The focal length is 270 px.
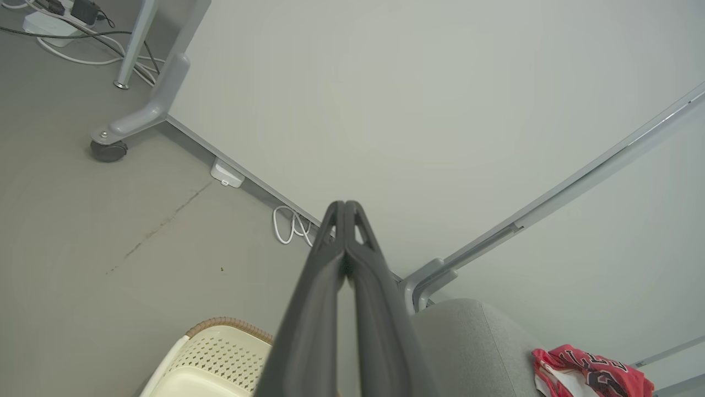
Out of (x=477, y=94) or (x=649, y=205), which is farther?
(x=649, y=205)

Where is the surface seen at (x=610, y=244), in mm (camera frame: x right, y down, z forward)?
(838, 177, 842)

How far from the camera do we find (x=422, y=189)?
2.610ft

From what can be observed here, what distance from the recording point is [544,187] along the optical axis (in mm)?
767

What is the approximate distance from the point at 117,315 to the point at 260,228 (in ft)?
1.277

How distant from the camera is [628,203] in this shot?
0.766m

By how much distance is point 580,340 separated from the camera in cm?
109.4

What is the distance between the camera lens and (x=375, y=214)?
848mm

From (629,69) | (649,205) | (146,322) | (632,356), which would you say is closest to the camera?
(146,322)

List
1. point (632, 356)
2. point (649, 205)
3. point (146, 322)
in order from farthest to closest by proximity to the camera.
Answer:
point (632, 356) → point (649, 205) → point (146, 322)

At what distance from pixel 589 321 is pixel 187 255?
1436 mm

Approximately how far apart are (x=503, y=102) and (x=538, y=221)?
414mm

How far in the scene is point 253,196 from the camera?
859 mm

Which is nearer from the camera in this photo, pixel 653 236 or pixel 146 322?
pixel 146 322

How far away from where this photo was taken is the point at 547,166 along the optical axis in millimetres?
735

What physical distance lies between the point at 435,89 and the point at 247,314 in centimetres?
68.4

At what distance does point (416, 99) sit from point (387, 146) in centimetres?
14.0

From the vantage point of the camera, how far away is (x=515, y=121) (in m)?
0.677

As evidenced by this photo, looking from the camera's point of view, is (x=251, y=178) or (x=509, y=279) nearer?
(x=251, y=178)

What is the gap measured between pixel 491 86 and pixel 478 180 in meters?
0.257

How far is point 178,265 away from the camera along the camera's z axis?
0.564 metres

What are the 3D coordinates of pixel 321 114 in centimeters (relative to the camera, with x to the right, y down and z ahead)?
(-7.9, -19.6, 70.0)

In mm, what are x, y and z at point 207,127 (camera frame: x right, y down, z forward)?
(-399, -174, 736)
